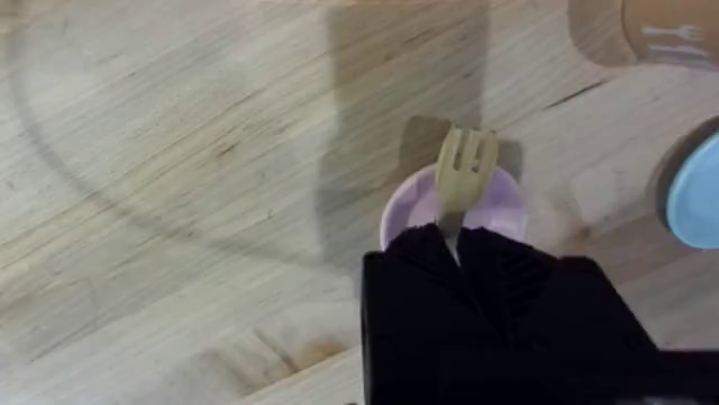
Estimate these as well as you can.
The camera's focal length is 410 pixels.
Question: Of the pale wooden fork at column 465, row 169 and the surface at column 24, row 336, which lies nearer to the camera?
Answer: the pale wooden fork at column 465, row 169

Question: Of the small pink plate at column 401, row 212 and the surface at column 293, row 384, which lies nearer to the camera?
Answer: the small pink plate at column 401, row 212

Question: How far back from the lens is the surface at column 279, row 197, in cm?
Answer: 21.0 cm

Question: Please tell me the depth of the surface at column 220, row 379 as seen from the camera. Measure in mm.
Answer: 259 mm

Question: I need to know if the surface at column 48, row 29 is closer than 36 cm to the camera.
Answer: yep

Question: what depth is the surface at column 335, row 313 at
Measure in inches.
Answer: 9.7 in

